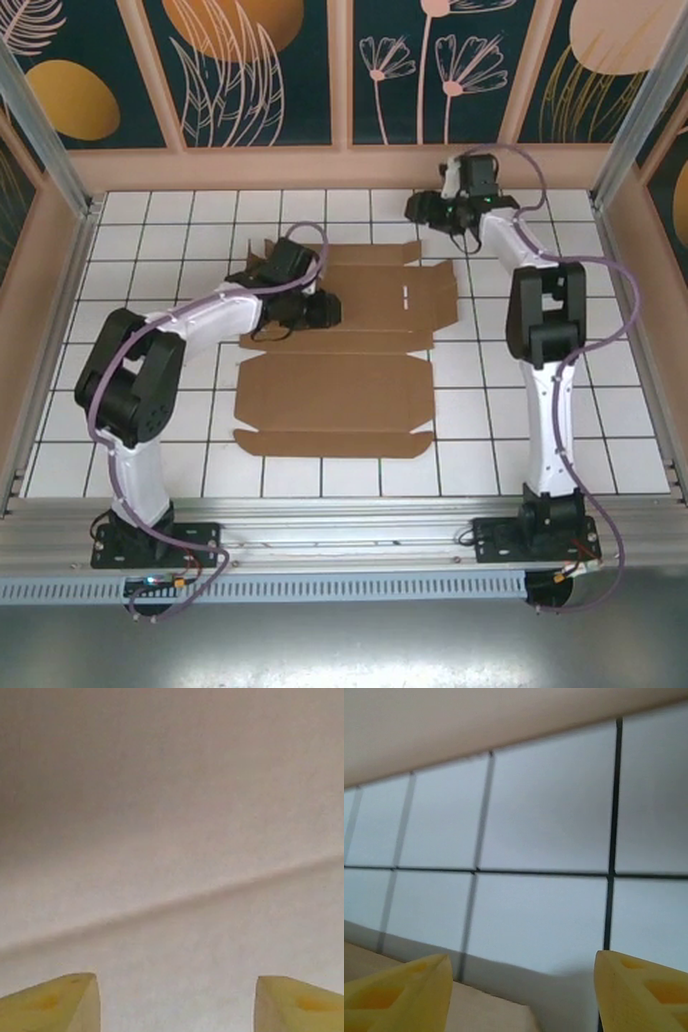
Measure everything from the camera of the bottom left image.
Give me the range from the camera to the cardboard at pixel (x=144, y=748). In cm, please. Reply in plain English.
The z-distance from the camera to the cardboard at pixel (x=144, y=748) is 15.6 centimetres.

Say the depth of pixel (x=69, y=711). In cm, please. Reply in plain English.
The distance between the lens and pixel (x=69, y=711) is 14.6 centimetres.

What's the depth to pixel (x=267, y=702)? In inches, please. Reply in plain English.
The range from the camera to pixel (x=267, y=702) is 6.8 inches.

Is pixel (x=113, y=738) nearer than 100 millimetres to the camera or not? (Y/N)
N.

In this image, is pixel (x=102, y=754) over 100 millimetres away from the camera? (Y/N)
Y.

